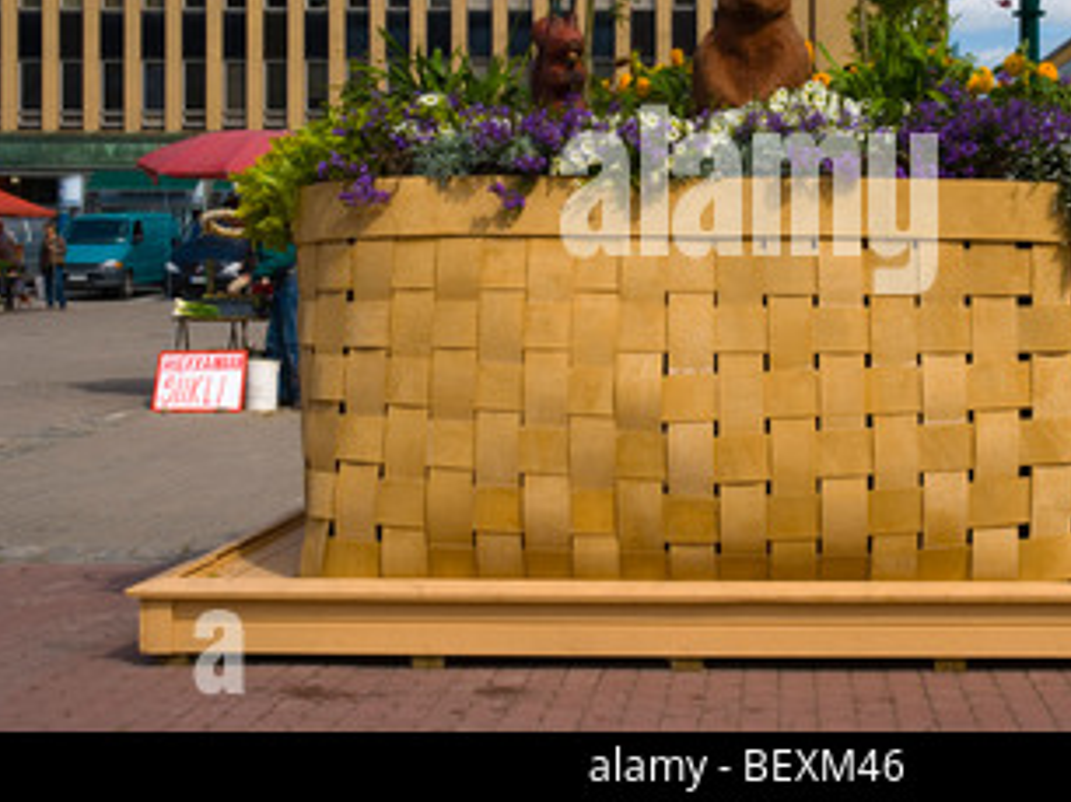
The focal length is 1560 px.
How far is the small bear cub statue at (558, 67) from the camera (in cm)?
547.3
